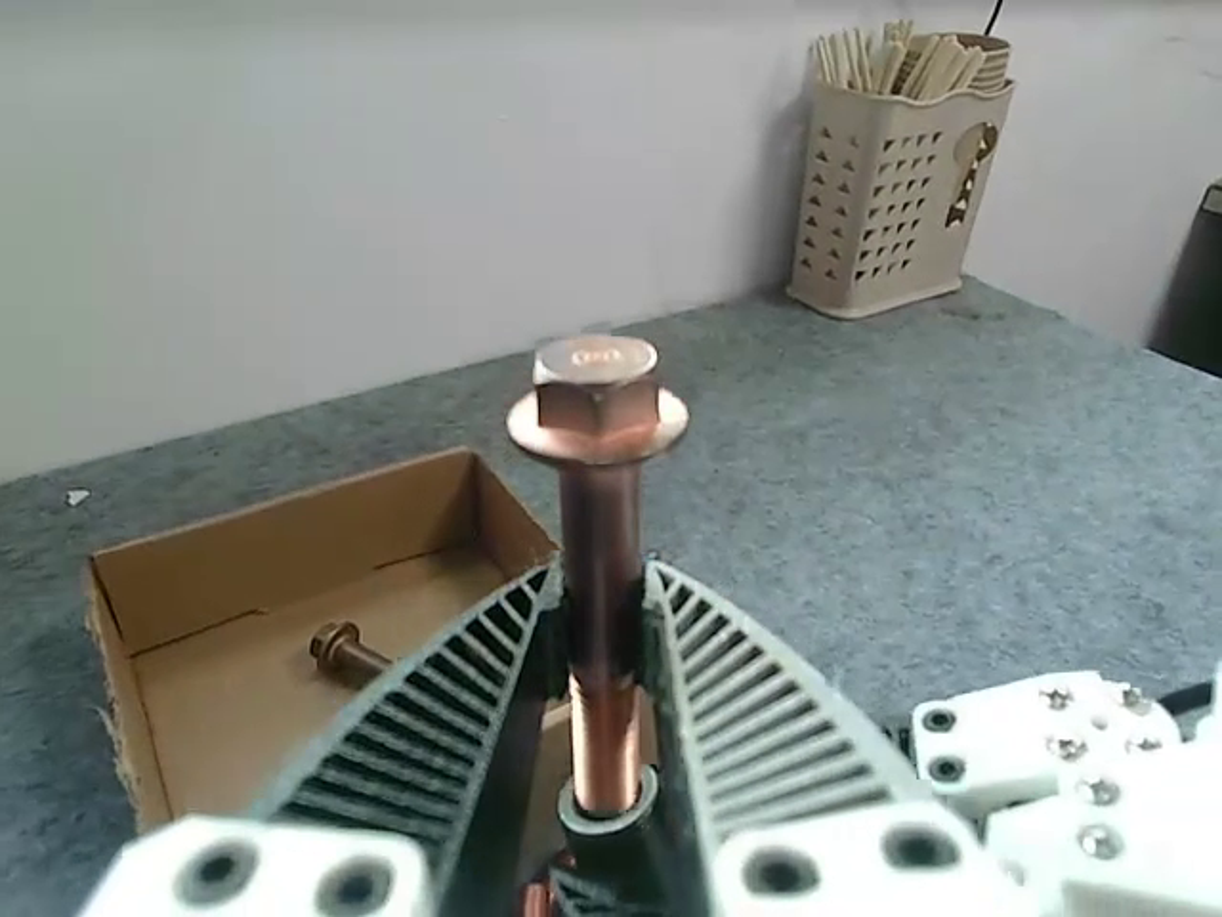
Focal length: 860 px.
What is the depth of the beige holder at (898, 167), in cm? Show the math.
Real span ≈ 15.6 cm
Edges: (885, 310), (912, 99)
Apparent span = √((912 − 885)² + (310 − 99)²) = 213 px
Depth = focal length × real span / apparent span = 860 × 15.6 / 213 = 63.0 cm
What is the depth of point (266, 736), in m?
0.31
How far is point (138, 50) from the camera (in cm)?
37.4
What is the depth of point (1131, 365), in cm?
61.1
